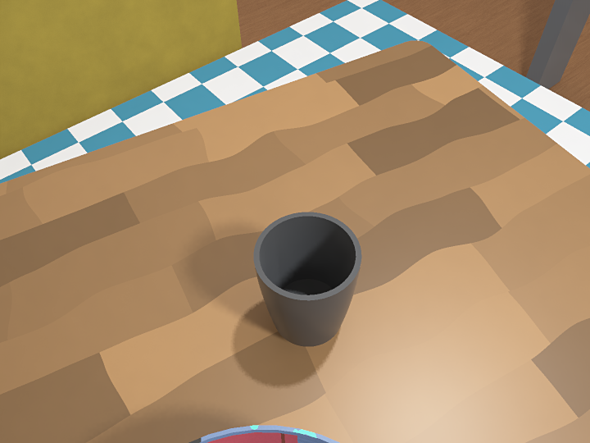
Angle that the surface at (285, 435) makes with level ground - 68°
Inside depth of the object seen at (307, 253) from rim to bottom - 2.0 in
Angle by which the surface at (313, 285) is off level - 0°
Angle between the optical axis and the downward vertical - 39°
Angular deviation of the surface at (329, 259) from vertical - 6°
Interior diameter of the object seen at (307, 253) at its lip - 1.8 in
